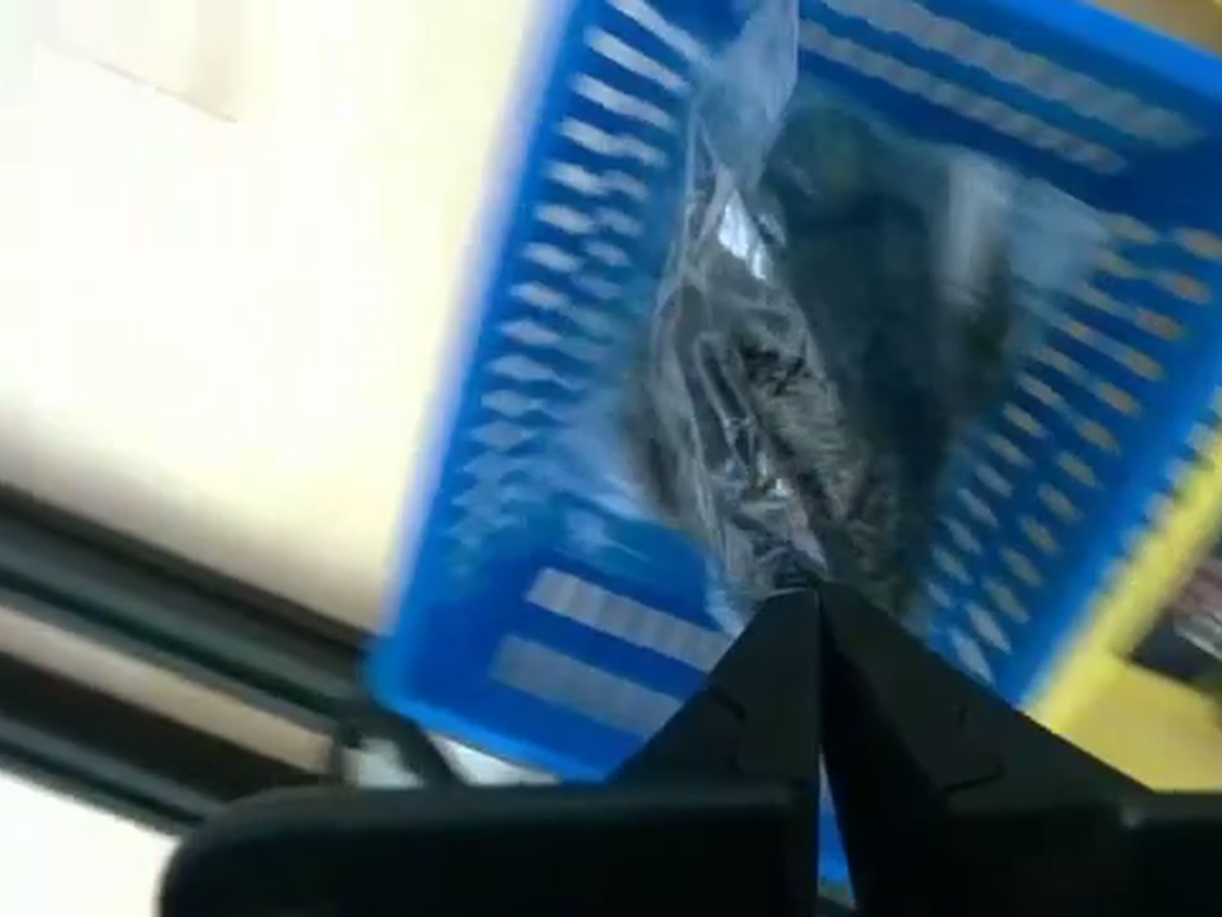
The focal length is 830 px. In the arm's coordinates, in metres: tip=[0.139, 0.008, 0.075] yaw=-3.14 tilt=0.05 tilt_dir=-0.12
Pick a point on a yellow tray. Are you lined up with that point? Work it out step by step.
Yellow tray: at (1187, 752)
Where the gripper would land: (796, 419)
Gap right in the image ≈ 0.088 m
Gap up in the image ≈ -0.066 m
Image right, in the arm's axes = (cos(yaw), sin(yaw)) = (cos(-3.14), sin(-3.14)) = (-1.000, -0.002)
Image up, in the arm's axes = (-sin(yaw), cos(yaw)) = (0.002, -1.000)
Move = gap right × image right + gap up × image up = 0.088 × (-1.000, -0.002) + (-0.066) × (0.002, -1.000) = (-0.088, 0.066) m
New position = tip + move = (0.139, 0.008) + (-0.088, 0.066) = (0.051, 0.074) m
Length of the move = √((-0.088)² + 0.066²) = 0.110 m
Lined up (within 0.02 m)? 0.110 ≥ 0.02, so no
